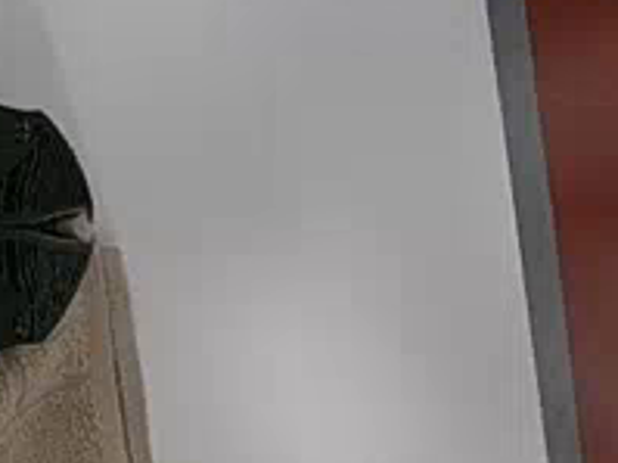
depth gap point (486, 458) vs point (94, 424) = 17.2 centimetres.
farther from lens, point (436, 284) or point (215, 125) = Point (436, 284).
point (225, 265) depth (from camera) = 26.1 centimetres.
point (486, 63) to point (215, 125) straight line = 18.4 centimetres.
